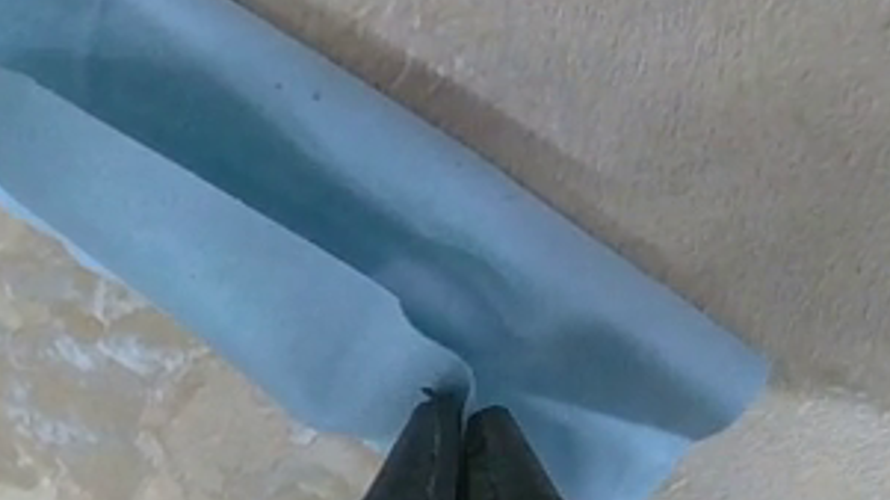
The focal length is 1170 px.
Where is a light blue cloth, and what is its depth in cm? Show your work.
Location: (350, 258)
Opposite edges: (149, 300), (313, 54)
Size in pixels = √((313 − 149)² + (300 − 54)²) = 296 px
True size ≈ 4.1 cm
Distance = focal length × true size ÷ size in pixels = 1170 × 4.1 ÷ 296 = 16.2 cm
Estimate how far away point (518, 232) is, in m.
0.149
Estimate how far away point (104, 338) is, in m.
0.189
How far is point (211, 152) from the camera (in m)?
0.152
